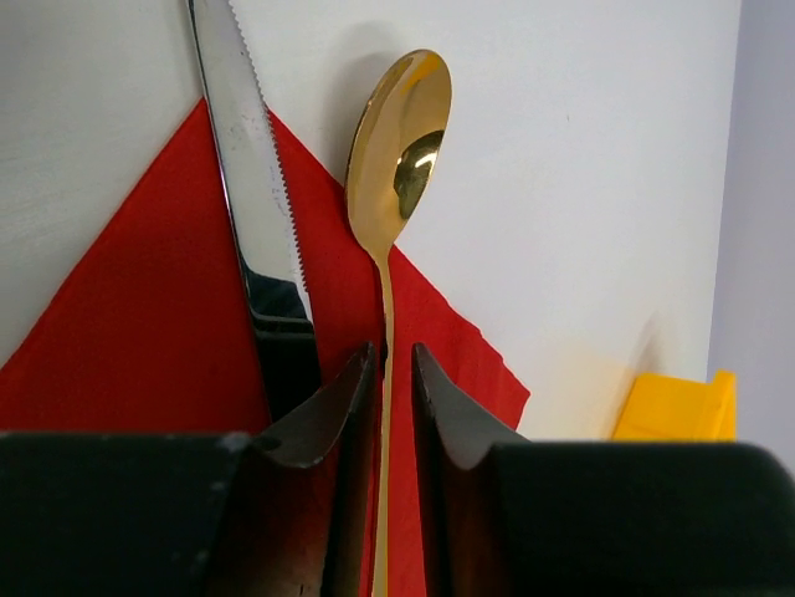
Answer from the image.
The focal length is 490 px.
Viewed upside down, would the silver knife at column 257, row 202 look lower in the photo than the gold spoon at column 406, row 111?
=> no
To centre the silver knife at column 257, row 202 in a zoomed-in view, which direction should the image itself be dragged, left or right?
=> right
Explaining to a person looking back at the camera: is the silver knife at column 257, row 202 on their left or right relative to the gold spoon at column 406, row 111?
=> right
